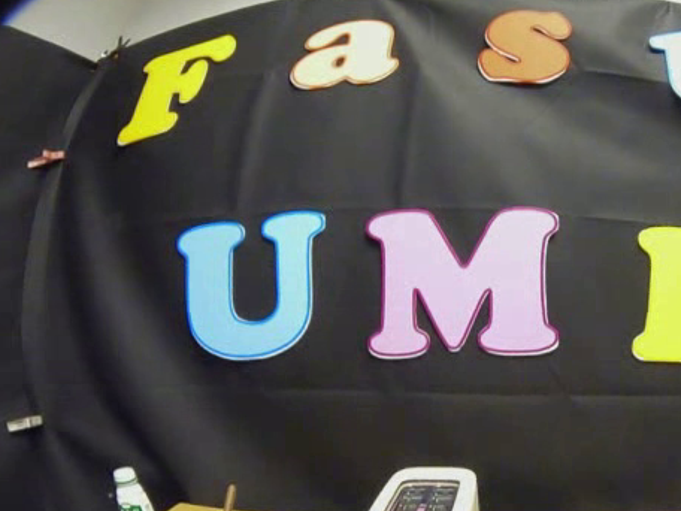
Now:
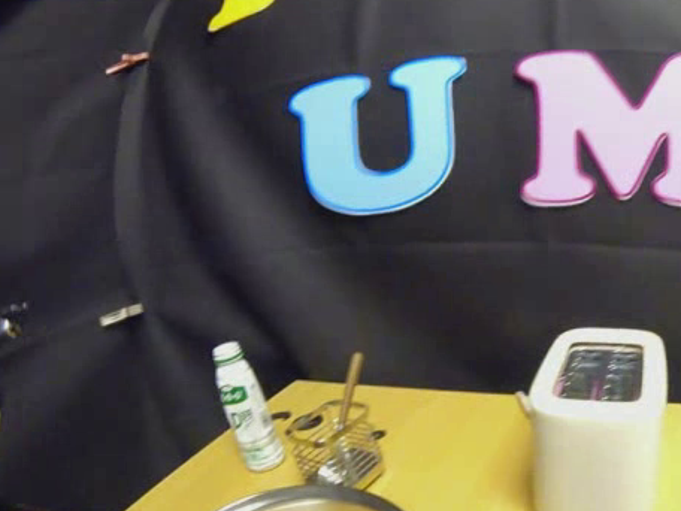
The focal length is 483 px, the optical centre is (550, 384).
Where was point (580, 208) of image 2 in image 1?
[417, 360]
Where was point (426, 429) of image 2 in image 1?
out of view
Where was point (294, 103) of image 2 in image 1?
[181, 243]
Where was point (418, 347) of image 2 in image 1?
[284, 478]
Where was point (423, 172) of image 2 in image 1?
[286, 324]
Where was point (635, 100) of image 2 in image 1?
[464, 259]
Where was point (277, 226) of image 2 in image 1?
[163, 360]
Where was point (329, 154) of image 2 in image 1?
[208, 299]
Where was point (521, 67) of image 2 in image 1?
[371, 226]
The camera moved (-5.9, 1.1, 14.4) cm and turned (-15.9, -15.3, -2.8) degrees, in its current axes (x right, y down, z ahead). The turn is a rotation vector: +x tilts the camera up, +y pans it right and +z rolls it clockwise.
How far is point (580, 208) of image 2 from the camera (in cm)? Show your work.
Same point in image 1: (417, 360)
Lens distortion: too large to triangulate
Estimated depth ≈ 74.9 cm
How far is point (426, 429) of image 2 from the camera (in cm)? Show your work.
Same point in image 1: out of view, so can't triangulate
Estimated depth ≈ 70.6 cm
